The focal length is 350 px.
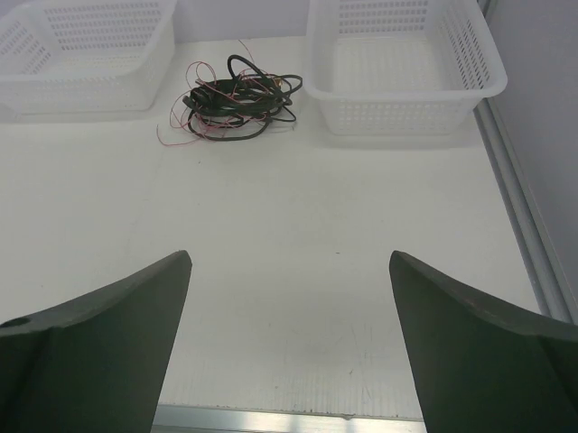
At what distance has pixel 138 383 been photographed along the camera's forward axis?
102 mm

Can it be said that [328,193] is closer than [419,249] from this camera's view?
No

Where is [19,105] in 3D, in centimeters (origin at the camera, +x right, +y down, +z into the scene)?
(-49.1, -20.9, 63.2)

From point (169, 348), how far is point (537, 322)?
0.370 ft

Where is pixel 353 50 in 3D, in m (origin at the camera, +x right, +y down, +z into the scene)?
(0.123, -0.331, 0.681)

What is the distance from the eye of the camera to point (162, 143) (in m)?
0.589

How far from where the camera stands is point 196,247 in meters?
0.469

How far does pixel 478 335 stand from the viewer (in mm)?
79

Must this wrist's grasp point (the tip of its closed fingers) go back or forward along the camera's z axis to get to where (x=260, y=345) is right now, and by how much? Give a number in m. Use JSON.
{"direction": "forward", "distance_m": 0.242}

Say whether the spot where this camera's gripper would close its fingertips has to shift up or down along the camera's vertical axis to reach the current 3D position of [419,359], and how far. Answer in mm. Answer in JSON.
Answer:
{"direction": "down", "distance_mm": 28}

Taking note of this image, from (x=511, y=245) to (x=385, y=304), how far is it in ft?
0.582

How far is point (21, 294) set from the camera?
454mm

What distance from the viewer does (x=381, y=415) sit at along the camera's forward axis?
342mm

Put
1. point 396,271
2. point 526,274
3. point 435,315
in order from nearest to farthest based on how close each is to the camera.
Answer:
point 435,315, point 396,271, point 526,274

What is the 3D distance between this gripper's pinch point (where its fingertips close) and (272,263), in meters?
0.299

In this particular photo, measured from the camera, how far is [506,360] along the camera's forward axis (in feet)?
0.227

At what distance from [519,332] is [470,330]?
16 millimetres

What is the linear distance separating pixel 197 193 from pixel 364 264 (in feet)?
0.862

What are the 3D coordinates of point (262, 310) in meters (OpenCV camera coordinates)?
(-0.032, 0.105, 0.413)

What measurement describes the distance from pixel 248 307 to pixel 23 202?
411 mm

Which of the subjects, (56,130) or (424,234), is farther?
(56,130)

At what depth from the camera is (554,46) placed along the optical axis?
0.467 meters

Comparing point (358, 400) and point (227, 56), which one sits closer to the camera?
point (358, 400)

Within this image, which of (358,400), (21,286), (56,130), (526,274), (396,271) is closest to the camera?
(396,271)

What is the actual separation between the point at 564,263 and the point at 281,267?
338 mm

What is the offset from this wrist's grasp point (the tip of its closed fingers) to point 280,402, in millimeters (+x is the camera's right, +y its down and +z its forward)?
(-8, 168, 207)

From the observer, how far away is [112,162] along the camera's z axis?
576 millimetres
